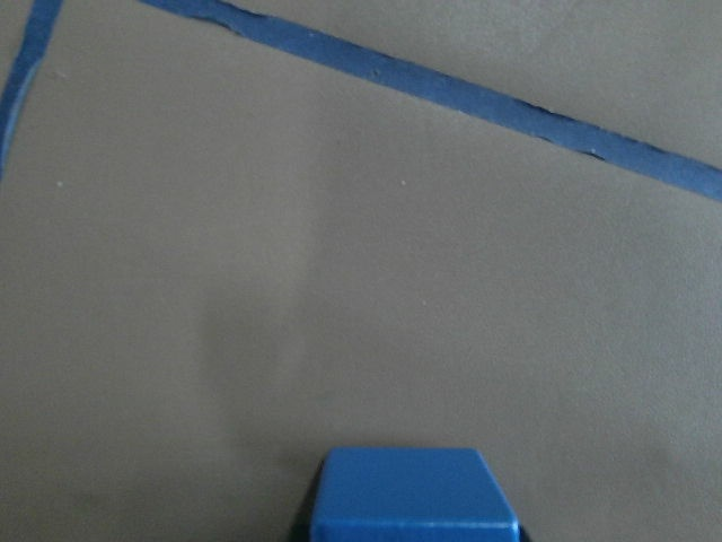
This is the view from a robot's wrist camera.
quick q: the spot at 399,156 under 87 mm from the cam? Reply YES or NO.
NO.
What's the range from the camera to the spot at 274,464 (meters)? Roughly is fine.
Around 0.18 m.
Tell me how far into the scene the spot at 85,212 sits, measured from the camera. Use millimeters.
I'd estimate 179 mm.
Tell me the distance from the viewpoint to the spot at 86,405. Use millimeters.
Its depth is about 180 mm.
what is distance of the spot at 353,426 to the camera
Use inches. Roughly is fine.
7 in, roughly.
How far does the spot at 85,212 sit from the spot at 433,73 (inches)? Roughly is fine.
5 in or so.
